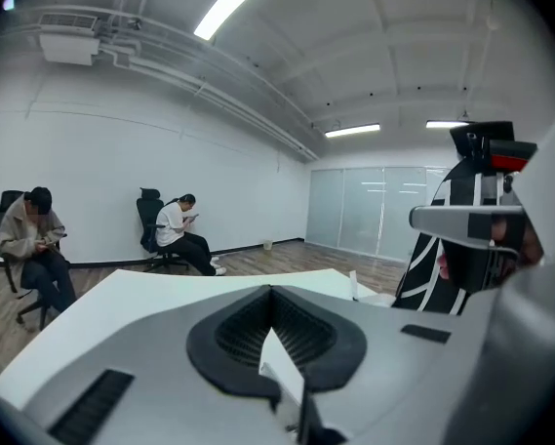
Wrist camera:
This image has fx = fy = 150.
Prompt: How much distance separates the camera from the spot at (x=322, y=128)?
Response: The spot at (x=322, y=128) sits 397.9 centimetres from the camera.

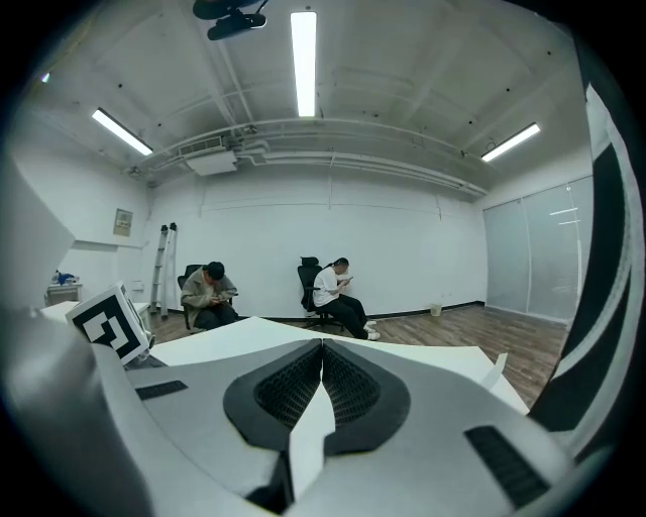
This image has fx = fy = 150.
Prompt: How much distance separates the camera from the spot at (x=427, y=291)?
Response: The spot at (x=427, y=291) sits 283.6 centimetres from the camera.

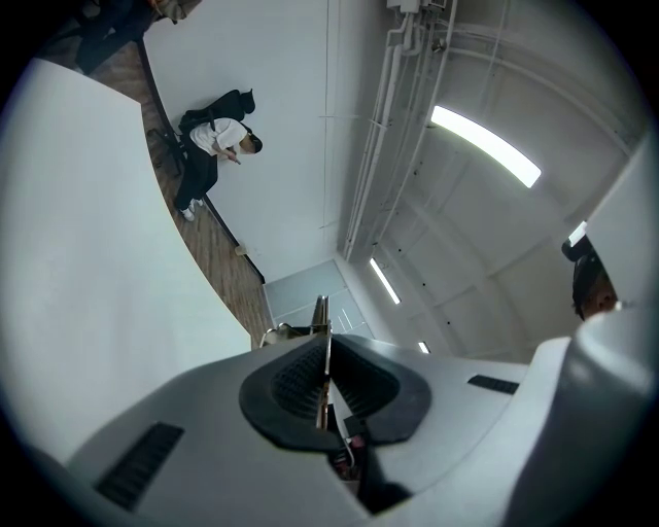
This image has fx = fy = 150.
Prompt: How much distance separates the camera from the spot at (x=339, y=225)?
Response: The spot at (x=339, y=225) sits 431.5 centimetres from the camera.

